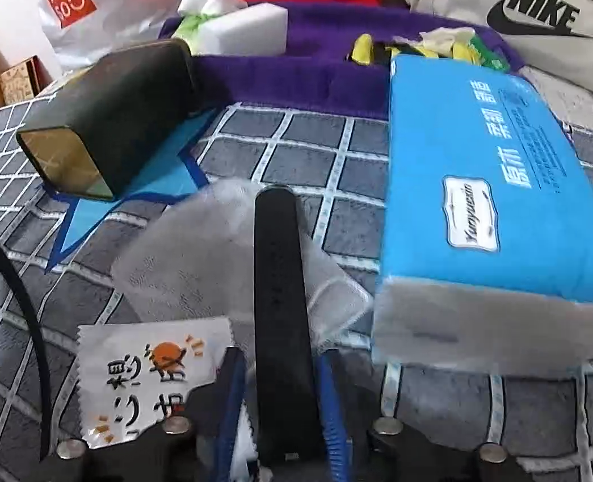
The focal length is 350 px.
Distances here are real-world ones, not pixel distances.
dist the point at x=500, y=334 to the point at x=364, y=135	15.8 cm
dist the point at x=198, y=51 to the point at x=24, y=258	21.3 cm
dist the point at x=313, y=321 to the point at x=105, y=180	15.0 cm
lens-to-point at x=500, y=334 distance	9.0 cm
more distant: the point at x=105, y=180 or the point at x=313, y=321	the point at x=105, y=180
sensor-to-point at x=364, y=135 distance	21.5 cm
